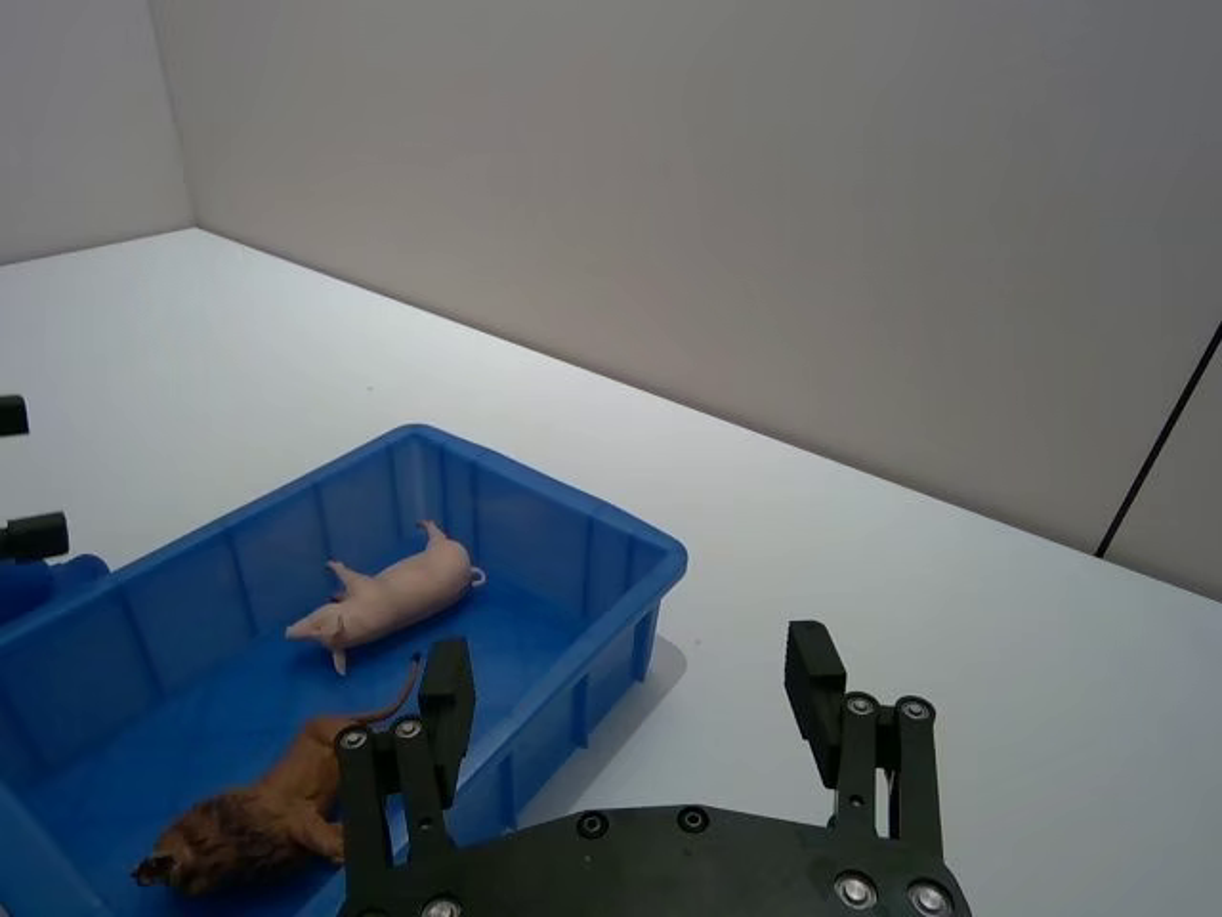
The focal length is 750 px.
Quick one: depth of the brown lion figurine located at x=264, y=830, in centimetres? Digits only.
25.1
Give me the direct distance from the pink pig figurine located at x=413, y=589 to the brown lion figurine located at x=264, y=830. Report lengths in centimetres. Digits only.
13.2
